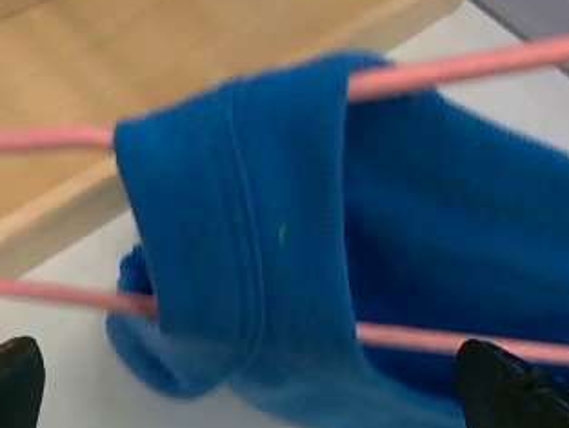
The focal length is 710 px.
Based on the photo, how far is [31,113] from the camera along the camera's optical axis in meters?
0.566

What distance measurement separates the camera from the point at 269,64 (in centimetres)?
63.6

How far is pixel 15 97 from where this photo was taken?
0.573 metres

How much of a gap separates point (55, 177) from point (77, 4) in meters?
0.191

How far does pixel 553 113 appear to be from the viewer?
66.4 centimetres

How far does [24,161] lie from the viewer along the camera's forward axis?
21.22 inches

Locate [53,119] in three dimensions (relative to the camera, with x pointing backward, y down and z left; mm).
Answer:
(-565, -75, 184)

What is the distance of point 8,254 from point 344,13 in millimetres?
393

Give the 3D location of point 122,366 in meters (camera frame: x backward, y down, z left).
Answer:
(-0.462, 0.102, 0.108)

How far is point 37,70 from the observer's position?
592mm

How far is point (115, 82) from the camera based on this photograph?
0.596m

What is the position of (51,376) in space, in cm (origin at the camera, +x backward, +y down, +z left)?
(-45.1, 10.6, 15.2)

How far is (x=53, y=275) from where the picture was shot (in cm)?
49.2

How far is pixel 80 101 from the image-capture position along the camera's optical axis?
0.580 metres

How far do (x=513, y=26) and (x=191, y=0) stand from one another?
0.334 metres
